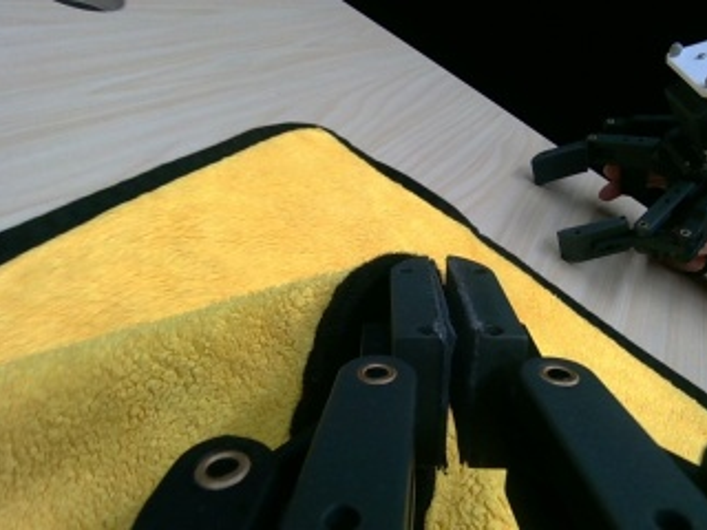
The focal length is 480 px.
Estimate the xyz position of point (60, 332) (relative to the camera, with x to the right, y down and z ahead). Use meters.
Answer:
(-0.091, 0.021, 0.158)

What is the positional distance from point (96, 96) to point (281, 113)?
96mm

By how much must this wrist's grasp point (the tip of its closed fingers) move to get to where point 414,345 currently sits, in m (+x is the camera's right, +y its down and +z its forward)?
(-0.010, 0.006, -0.035)

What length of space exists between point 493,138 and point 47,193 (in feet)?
1.020

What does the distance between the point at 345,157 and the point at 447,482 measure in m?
0.181

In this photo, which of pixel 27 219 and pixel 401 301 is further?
pixel 27 219

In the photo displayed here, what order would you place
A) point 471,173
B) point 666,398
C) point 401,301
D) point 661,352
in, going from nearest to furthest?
point 401,301, point 666,398, point 661,352, point 471,173

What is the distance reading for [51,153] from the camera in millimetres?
209

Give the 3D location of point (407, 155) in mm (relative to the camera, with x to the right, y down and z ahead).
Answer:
(36, -72, 316)

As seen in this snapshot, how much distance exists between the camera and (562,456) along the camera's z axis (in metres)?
0.054

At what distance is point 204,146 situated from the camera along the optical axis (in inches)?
9.68

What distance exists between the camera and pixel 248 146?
0.256 metres

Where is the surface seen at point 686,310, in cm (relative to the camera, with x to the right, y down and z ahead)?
(22.7, 3.1, 30.6)

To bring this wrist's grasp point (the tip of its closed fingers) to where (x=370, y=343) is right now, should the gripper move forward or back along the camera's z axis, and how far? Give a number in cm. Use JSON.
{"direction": "back", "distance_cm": 2.4}

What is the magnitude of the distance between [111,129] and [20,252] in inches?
3.27

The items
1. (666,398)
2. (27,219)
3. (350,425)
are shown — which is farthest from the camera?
(666,398)

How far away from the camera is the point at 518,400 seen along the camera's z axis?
69 millimetres

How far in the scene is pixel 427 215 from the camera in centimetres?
27.0

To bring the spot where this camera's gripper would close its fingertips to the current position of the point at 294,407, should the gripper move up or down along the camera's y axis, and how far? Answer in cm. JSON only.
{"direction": "down", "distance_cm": 2.9}

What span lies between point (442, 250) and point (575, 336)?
0.083 m

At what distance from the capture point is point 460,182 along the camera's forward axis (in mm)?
317

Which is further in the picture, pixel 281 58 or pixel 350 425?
pixel 281 58

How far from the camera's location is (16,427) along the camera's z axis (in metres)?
0.103

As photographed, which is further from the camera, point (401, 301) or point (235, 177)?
point (235, 177)

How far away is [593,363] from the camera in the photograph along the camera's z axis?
232mm

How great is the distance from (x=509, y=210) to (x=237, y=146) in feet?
0.581

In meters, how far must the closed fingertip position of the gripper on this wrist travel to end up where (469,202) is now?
0.205
